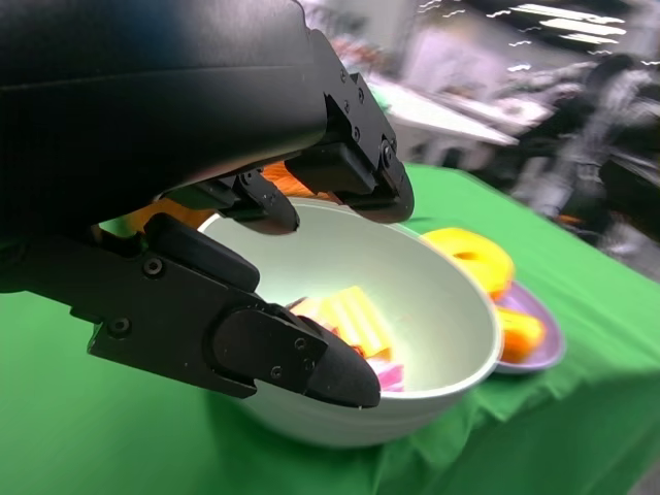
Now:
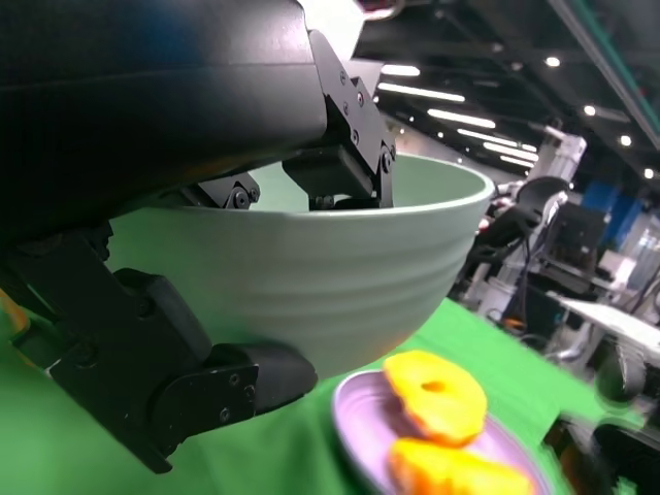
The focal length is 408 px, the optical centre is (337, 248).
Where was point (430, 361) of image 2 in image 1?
[464, 236]
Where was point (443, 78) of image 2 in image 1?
out of view
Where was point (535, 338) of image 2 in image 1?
[590, 234]
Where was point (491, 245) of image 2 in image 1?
[545, 137]
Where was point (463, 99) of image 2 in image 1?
out of view
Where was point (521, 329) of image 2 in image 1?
[575, 225]
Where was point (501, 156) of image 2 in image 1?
[568, 33]
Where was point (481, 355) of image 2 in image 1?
[518, 238]
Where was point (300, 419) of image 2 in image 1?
hidden
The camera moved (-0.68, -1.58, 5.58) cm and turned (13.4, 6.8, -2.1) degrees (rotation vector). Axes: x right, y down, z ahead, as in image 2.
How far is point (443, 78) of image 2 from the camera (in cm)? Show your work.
Match in image 1: out of view, so can't triangulate
Depth by eye ≈ 486.8 cm
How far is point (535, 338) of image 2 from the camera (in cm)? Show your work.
Match in image 1: (590, 234)
Lens distortion: small
Corrected for the turn = (590, 234) rotated by (-13.4, -6.8, 2.1) degrees = (530, 337)
Disparity in x = 530 - 535 = -5 px, too small to triangulate
Depth by eye ≈ 307.6 cm
